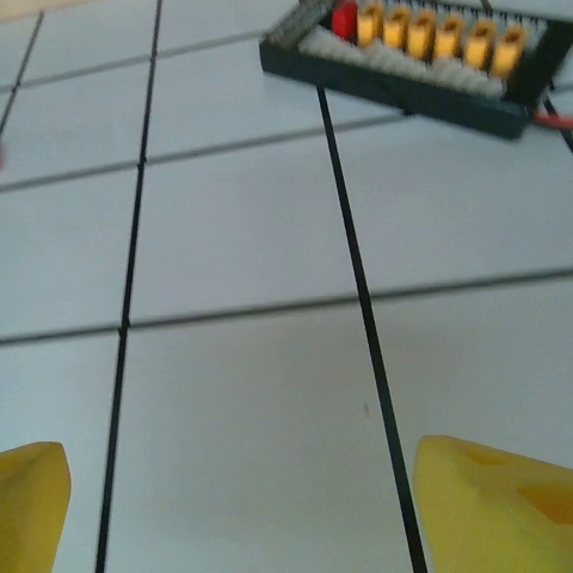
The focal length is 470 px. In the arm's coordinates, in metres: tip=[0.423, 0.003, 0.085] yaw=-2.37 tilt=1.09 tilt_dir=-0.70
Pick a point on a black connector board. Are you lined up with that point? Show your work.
Black connector board: pixel (419, 54)
Going straight down, the gripper lands at: (279, 526)
Offset right in the picture ≈ 0.087 m
Offset up in the picture ≈ 0.203 m
Picture right, in the arm's axes = (cos(yaw), sin(yaw)) = (cos(-2.37), sin(-2.37)) = (-0.717, -0.697)
Picture up, in the arm's axes = (-sin(yaw), cos(yaw)) = (0.697, -0.717)
Move = offset right × picture right + offset up × picture up = 0.087 × (-0.717, -0.697) + 0.203 × (0.697, -0.717) = (0.079, -0.206) m
Goal = tip + move = (0.423, 0.003) + (0.079, -0.206) = (0.502, -0.203) m
Distance to move = √(0.079² + (-0.206)²) = 0.221 m
Lined up (within 0.02 m)? 0.221 ≥ 0.02, so no
